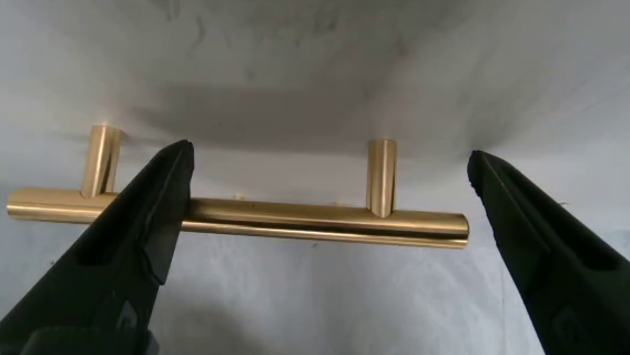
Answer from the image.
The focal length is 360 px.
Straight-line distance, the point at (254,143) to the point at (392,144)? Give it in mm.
62 mm
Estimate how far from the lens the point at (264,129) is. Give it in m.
That's 0.148 m.
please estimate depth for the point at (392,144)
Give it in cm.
Somewhere near 15.5 cm.
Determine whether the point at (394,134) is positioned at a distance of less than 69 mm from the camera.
no
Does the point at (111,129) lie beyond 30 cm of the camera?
no
